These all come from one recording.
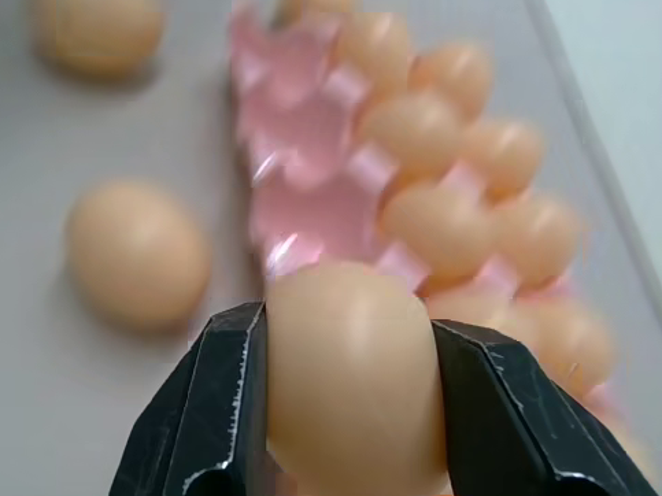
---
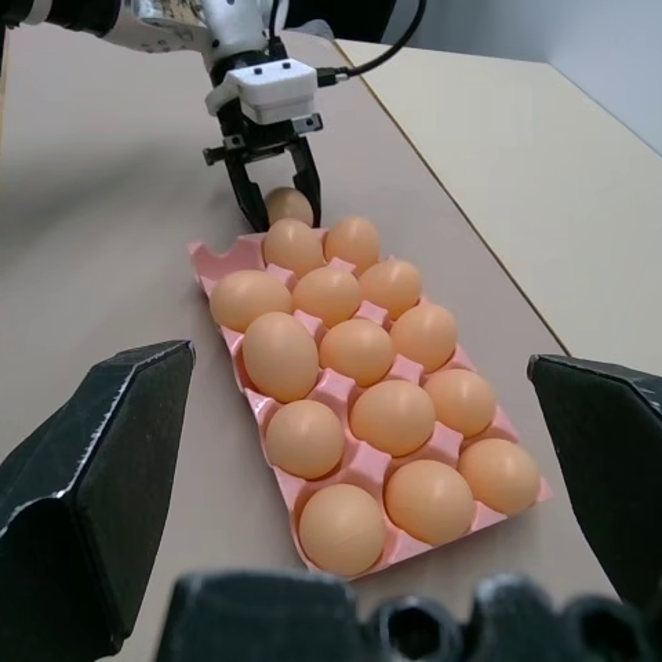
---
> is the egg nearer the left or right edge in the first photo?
left
